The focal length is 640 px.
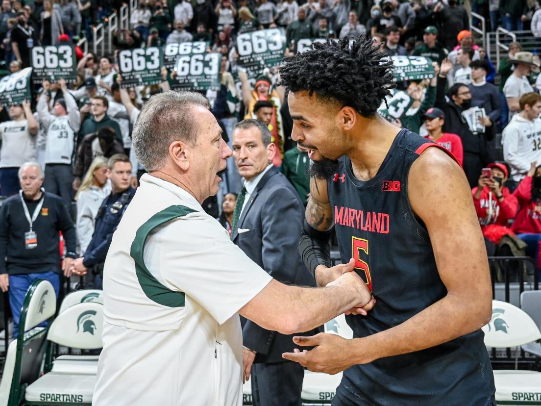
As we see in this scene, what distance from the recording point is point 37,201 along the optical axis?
6.59 meters

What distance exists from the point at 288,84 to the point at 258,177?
6.14 feet

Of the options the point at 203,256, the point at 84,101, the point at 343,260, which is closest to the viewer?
the point at 203,256

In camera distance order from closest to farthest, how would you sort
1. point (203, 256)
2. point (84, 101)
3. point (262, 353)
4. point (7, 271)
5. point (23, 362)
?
point (203, 256), point (262, 353), point (23, 362), point (7, 271), point (84, 101)

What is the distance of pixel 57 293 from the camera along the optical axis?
6708 mm

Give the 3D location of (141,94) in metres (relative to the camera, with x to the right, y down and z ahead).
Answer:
(-2.23, -1.88, 11.12)

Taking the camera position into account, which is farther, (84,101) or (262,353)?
(84,101)

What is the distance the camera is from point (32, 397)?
4.28 metres

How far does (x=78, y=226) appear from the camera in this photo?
25.1 feet

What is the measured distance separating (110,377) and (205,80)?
287 inches

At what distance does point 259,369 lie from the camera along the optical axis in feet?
12.3

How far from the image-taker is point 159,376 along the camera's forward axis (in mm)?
2020

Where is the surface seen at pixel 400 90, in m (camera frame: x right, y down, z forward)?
(1.80, -1.55, 8.83)

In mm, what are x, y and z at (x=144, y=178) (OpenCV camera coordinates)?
(-429, -84, 2177)

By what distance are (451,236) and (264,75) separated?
690 cm

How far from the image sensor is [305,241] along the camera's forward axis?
9.39ft

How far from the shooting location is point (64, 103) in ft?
31.8

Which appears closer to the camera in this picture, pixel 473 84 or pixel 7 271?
pixel 7 271

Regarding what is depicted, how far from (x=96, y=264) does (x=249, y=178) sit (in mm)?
2804

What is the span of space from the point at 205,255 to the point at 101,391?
595mm

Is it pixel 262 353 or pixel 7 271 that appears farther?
pixel 7 271

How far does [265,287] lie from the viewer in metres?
1.98

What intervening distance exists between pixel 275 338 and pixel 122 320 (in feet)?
5.49
